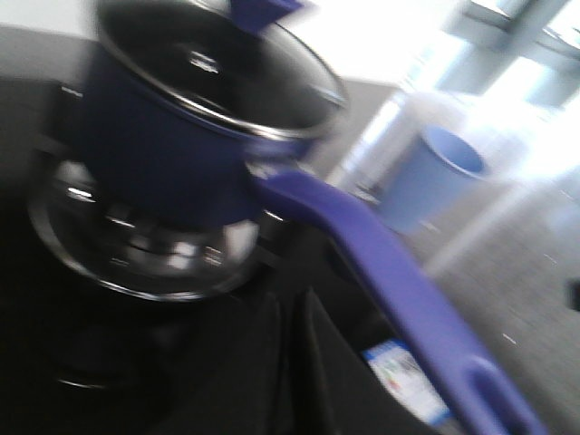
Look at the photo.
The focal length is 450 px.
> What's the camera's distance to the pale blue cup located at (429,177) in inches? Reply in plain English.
Seen from the camera, the pale blue cup located at (429,177) lies at a depth of 17.6 inches.
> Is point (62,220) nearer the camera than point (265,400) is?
no
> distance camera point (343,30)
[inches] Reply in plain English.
The camera is separated from point (343,30) by 27.9 inches.
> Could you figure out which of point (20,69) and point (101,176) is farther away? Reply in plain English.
Out of point (20,69) and point (101,176), the one further from the camera is point (20,69).
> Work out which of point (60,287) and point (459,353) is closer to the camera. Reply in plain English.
Of the two, point (60,287) and point (459,353), the one nearest the camera is point (459,353).
